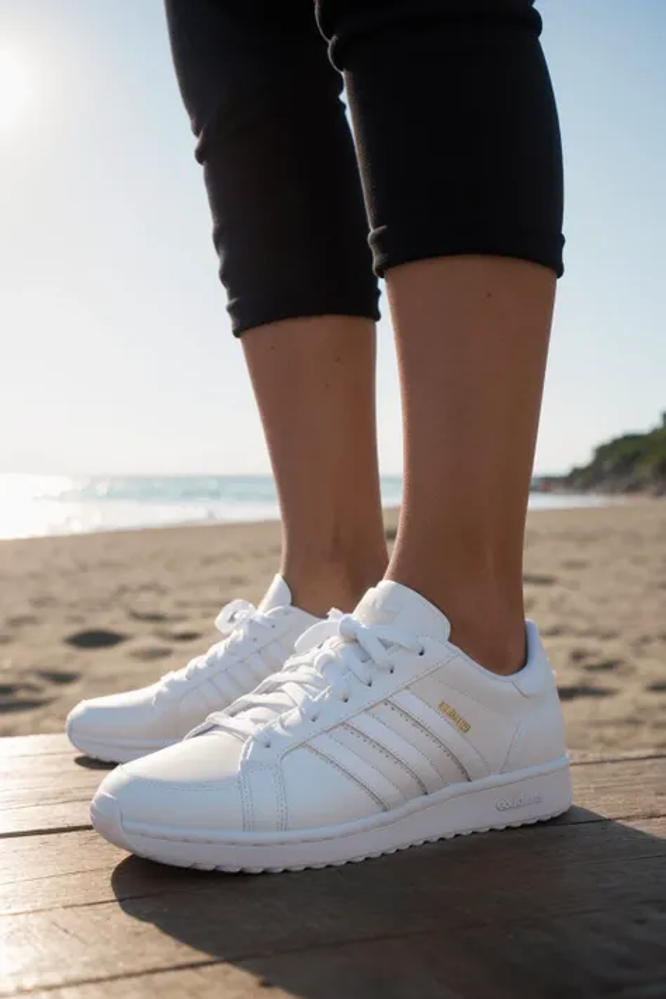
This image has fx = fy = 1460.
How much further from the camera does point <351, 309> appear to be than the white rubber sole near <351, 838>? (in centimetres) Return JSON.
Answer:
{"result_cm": 21.2}
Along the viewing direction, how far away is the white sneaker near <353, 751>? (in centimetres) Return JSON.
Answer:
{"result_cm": 77.7}
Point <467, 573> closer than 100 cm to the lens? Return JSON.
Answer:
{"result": true}
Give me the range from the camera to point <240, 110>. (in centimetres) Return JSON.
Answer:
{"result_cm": 96.6}
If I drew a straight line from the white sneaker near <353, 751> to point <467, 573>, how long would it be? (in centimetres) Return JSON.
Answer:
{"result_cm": 11.5}
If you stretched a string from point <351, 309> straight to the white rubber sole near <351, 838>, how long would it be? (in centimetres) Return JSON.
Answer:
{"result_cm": 37.0}
